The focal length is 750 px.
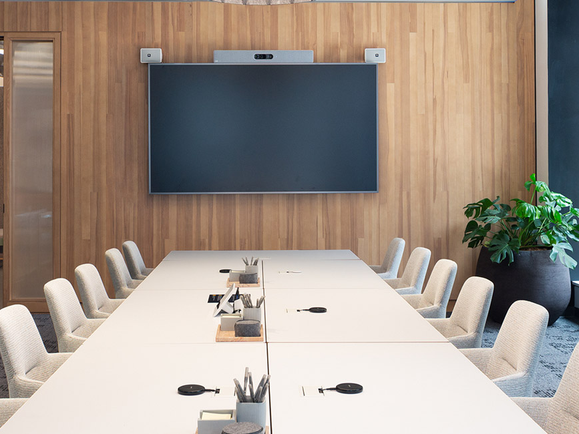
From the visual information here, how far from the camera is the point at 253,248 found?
6968 millimetres

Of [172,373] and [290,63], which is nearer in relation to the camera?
[172,373]

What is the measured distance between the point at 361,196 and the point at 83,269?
3.46 m

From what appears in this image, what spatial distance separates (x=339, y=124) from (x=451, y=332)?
3394 mm

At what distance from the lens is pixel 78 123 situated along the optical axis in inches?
266

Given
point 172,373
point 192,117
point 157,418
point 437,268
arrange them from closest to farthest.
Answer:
point 157,418 → point 172,373 → point 437,268 → point 192,117

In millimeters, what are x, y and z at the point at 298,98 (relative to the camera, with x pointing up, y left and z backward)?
(1067, -83, -6741)

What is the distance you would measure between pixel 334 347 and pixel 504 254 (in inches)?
148

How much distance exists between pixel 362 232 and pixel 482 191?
118 centimetres

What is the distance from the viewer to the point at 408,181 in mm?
6957

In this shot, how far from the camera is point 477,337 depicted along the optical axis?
3.44 m

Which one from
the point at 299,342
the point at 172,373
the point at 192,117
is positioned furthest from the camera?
the point at 192,117

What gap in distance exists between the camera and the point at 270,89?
672cm

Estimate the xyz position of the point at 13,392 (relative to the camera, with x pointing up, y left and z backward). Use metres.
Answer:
(-0.64, 1.00, -2.71)

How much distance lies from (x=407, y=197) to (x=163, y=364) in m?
4.90

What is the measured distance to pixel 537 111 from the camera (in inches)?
270

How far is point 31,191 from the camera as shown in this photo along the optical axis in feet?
22.6

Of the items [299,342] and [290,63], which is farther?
[290,63]

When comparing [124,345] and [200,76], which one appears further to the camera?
[200,76]

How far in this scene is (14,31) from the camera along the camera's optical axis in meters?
6.70

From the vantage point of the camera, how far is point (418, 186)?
697cm

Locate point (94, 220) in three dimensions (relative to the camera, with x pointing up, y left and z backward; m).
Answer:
(-0.03, 1.79, -6.85)

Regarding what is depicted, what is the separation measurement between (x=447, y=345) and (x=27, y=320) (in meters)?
1.63
